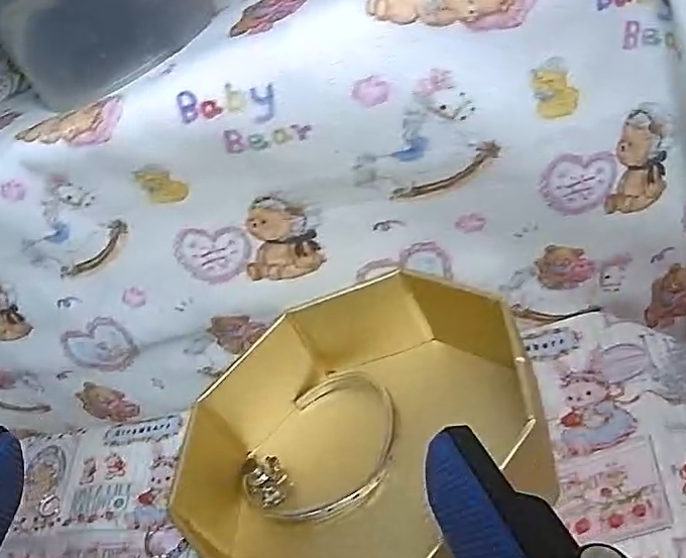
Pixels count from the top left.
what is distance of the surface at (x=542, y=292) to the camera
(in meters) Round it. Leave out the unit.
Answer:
0.23
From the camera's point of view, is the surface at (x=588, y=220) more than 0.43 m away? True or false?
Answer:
False
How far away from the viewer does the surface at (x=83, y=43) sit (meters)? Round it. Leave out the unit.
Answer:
0.18
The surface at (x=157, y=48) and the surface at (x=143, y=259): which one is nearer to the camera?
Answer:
surface at (x=157, y=48)
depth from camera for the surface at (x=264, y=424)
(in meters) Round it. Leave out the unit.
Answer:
0.24
